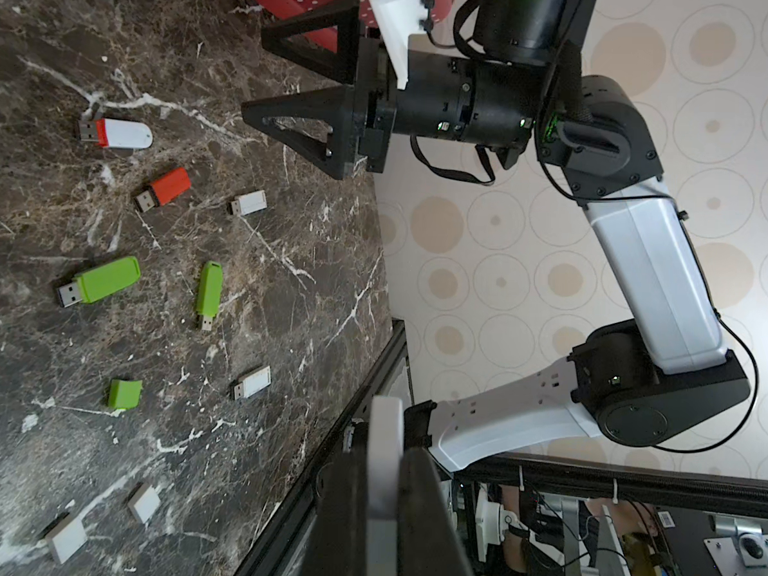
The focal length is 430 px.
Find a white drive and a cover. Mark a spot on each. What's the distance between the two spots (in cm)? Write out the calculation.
White drive: at (121, 133), depth ≈ 30.4 cm
Cover: at (382, 471), depth ≈ 8.8 cm
Offset in the image plane ≈ 21.2 cm
Depth offset = 30.4 − 8.8 = 21.6 cm
Straight-line distance = √(offset in the image plane² + depth offset²) = √(21.2² + 21.6²) = 30.3 cm
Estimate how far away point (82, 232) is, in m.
0.280
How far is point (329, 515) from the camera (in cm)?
7.4
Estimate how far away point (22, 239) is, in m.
0.248
